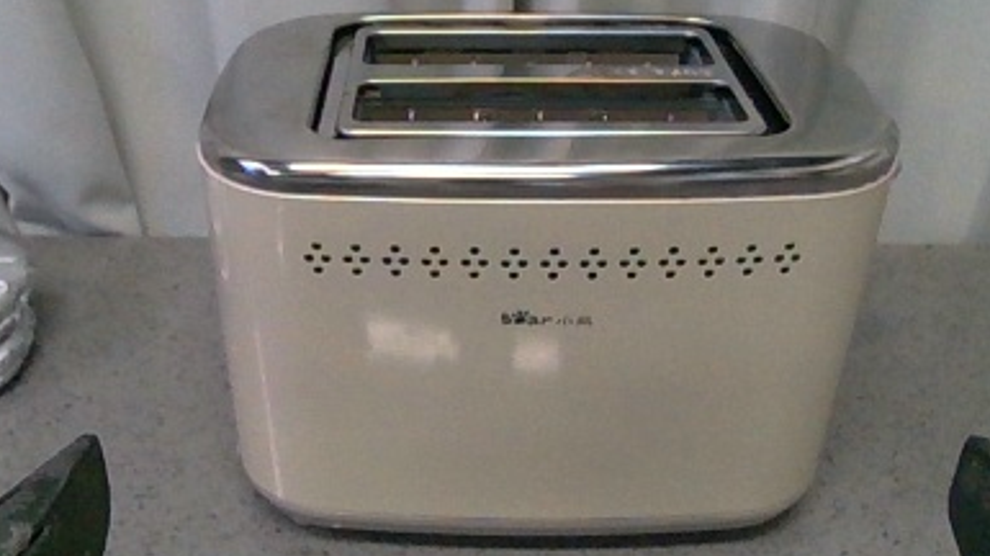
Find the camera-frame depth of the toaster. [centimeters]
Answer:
About 34.9 cm.
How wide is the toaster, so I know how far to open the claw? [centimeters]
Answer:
About 23.2 cm.
